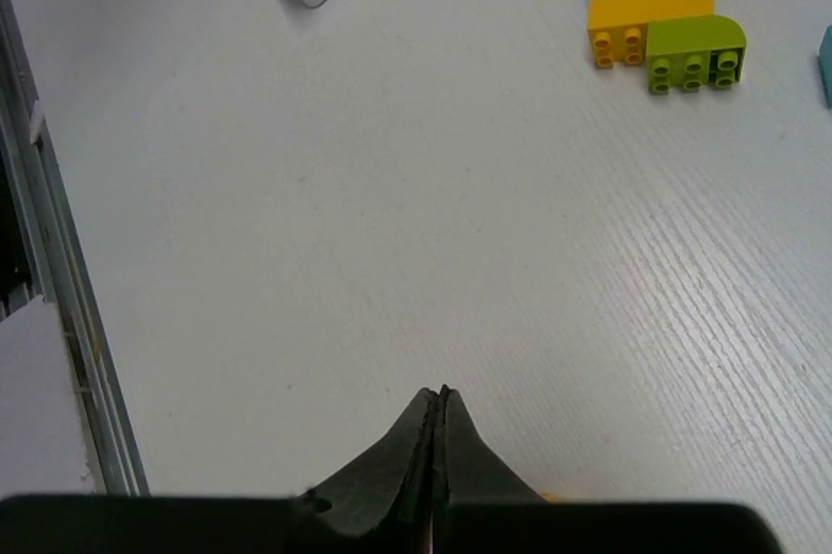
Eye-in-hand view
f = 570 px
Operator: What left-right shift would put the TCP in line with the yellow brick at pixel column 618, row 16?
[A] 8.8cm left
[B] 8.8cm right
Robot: B
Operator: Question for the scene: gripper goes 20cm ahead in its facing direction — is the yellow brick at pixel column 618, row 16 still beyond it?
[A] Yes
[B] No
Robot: A
